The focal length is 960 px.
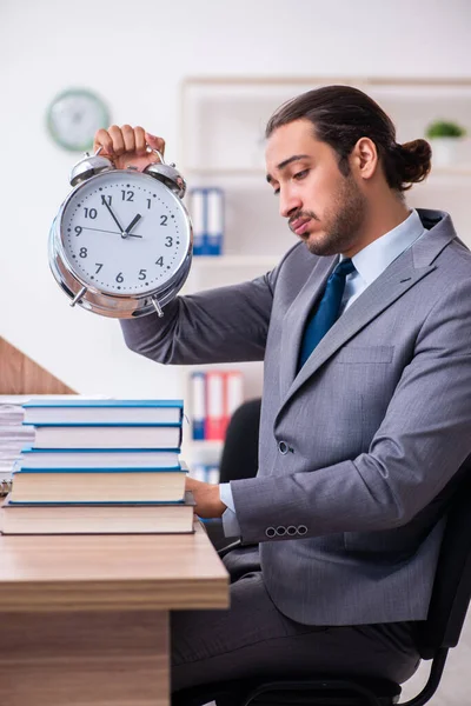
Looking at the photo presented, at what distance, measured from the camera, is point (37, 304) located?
480cm

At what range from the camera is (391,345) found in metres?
1.43

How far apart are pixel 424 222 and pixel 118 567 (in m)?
0.95

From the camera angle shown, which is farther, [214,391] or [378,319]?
[214,391]

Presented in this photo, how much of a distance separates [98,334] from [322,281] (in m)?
3.25

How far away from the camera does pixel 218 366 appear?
4.93 metres

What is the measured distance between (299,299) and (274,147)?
267 mm

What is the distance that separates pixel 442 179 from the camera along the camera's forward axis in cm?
495

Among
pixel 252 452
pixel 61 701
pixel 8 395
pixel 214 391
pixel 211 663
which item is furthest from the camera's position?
pixel 214 391

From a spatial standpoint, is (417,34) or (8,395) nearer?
(8,395)

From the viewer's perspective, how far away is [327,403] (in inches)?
57.1

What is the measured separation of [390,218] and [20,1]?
12.0 feet

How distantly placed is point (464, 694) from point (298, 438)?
5.69 ft

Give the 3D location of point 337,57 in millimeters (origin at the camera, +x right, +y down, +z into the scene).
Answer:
(517, -1504, 4883)

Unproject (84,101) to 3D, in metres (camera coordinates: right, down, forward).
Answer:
(-0.74, -1.24, 4.72)

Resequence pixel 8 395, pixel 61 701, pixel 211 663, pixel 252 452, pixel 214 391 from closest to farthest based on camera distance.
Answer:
1. pixel 61 701
2. pixel 211 663
3. pixel 8 395
4. pixel 252 452
5. pixel 214 391

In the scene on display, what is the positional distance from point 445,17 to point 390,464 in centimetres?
417

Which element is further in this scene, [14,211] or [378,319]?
[14,211]

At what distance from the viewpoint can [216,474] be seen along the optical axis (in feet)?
15.2

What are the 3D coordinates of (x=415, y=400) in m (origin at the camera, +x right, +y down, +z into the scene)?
(0.25, 0.07, 1.34)

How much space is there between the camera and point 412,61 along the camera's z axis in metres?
4.95

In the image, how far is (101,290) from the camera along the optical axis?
1322 mm

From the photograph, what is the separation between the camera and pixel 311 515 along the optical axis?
4.15 feet
